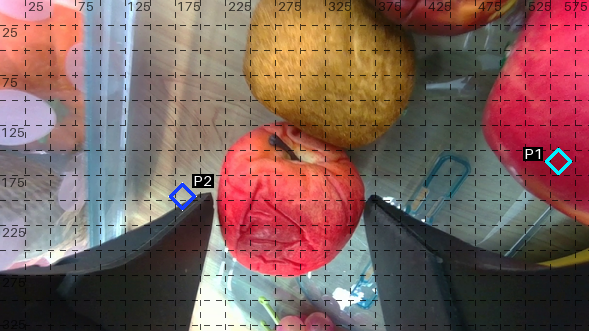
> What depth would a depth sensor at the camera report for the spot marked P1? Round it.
About 8 cm
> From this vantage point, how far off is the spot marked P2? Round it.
About 22 cm
